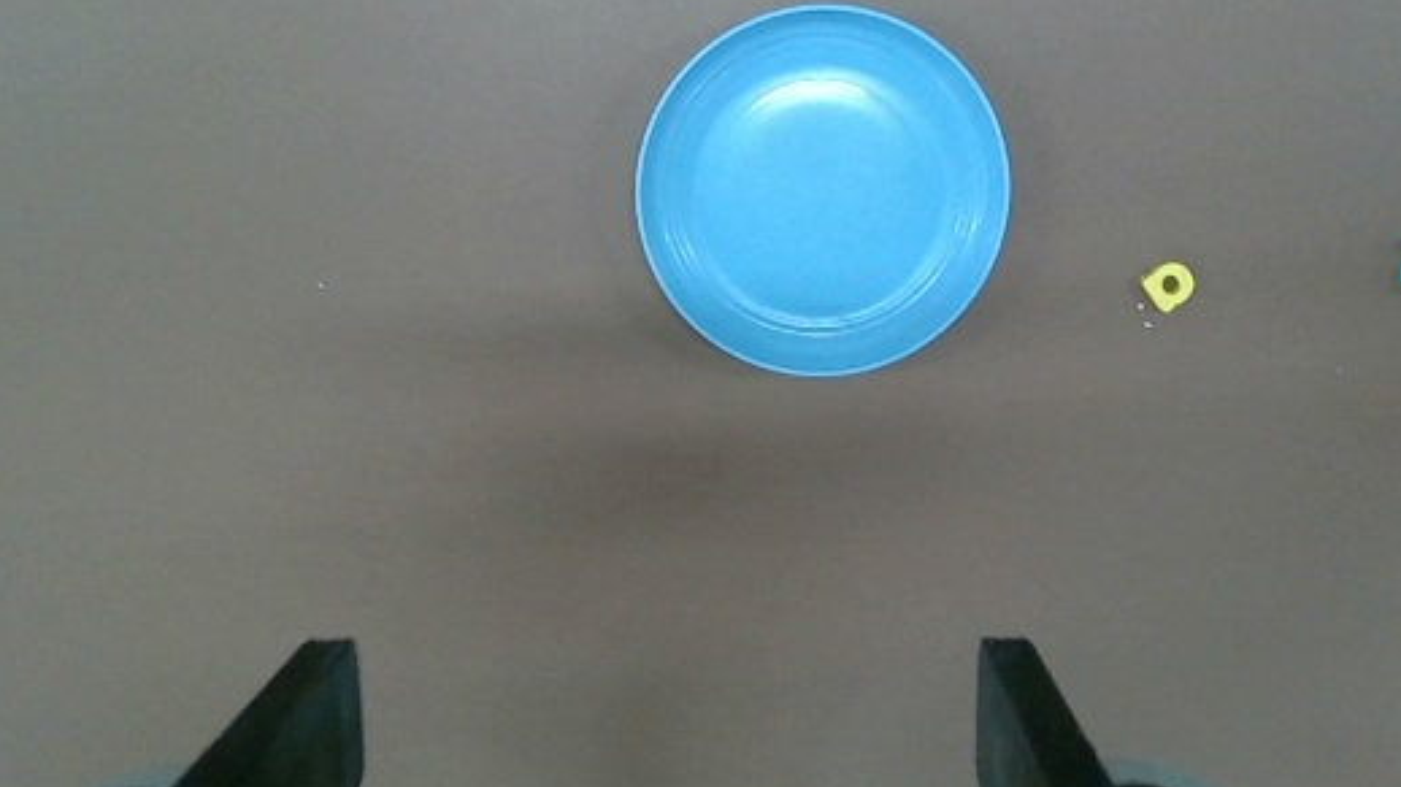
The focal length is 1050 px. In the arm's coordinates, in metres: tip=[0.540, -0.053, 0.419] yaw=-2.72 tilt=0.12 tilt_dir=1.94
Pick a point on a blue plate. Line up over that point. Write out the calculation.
Blue plate: at (823, 185)
Where the gripper would land: (723, 224)
Offset right in the image ~ 0.055 m
Offset up in the image ~ 0.019 m
Image right, in the arm's axes = (cos(yaw), sin(yaw)) = (cos(-2.72), sin(-2.72)) = (-0.912, -0.409)
Image up, in the arm's axes = (-sin(yaw), cos(yaw)) = (0.409, -0.912)
Move = offset right * image right + offset up * image up = 0.055 * (-0.912, -0.409) + 0.019 * (0.409, -0.912) = (-0.042, -0.040) m
Target = tip + move = (0.540, -0.053) + (-0.042, -0.040) = (0.498, -0.093) m
Distance to move = sqrt((-0.042)**2 + (-0.040)**2) = 0.058 m
Lined up already (within 0.02 m)? 0.058 >= 0.02, so no
